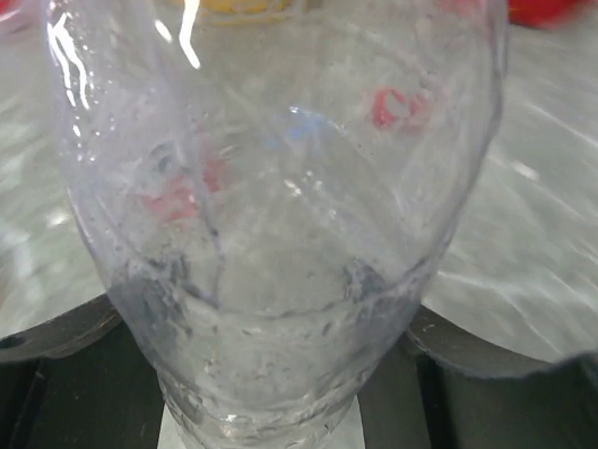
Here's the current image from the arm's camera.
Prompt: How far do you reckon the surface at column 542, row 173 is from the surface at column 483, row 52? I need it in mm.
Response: approx. 114 millimetres

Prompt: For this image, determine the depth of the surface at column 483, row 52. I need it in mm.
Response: approx. 355 millimetres

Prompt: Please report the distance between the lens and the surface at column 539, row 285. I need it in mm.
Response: approx. 284 millimetres

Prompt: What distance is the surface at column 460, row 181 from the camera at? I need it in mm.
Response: approx. 327 millimetres

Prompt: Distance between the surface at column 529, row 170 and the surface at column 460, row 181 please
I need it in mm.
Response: approx. 46 millimetres

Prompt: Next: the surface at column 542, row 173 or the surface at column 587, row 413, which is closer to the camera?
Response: the surface at column 587, row 413

